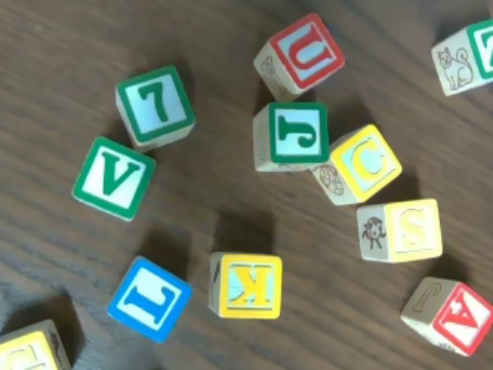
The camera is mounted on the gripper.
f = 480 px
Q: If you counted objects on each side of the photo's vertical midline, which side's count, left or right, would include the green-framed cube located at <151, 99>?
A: left
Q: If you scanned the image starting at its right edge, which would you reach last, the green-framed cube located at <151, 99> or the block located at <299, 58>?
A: the green-framed cube
